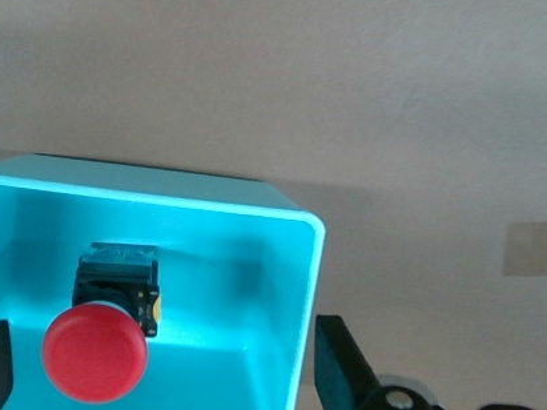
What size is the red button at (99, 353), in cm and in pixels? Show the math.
Real size ≈ 3.7 cm
Endpoints: (43, 353), (147, 353)
Apparent size = 147 - 43 = 104 px
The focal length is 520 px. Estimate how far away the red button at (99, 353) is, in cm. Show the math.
Distance = focal length × real size / apparent size = 520 × 3.7 / 104 = 18.5 cm
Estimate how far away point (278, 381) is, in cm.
21.0
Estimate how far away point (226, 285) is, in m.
0.265
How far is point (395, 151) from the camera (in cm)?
25.7
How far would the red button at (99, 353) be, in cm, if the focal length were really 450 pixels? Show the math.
Distance = focal length × real size / apparent size = 450 × 3.7 / 104 = 16.0 cm
